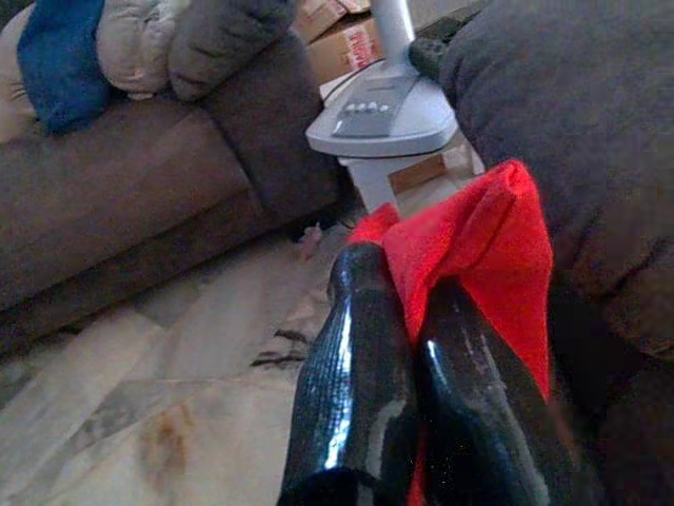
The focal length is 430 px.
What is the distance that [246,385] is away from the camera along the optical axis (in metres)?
0.85

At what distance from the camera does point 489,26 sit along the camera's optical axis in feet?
0.89

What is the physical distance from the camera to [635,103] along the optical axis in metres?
0.19

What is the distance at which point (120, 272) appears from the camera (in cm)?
100.6

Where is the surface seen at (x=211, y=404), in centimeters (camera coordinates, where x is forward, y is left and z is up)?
(84.8, 24.8, -31.8)

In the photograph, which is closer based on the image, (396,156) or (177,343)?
(396,156)

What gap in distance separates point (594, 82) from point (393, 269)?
0.19m

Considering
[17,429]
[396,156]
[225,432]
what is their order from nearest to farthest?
[396,156] → [225,432] → [17,429]

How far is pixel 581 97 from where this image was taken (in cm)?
20.6

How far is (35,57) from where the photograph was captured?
2.732 ft

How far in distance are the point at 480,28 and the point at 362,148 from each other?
337mm

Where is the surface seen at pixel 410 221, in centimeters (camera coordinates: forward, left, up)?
(8.1, -1.4, 0.5)

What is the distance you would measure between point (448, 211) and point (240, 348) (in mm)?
901

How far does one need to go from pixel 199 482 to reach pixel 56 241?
56.6 cm

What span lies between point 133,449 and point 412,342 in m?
0.96

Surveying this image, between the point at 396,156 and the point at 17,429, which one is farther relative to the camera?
the point at 17,429

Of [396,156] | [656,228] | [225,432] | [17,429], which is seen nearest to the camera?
[656,228]

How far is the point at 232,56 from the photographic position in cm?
77.1

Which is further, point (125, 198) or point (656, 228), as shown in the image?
point (125, 198)

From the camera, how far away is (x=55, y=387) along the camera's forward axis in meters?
1.03

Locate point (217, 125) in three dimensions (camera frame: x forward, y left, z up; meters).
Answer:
(0.861, 0.238, 0.243)

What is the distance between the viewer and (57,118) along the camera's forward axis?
0.88m

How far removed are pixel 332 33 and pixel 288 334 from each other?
0.64 metres
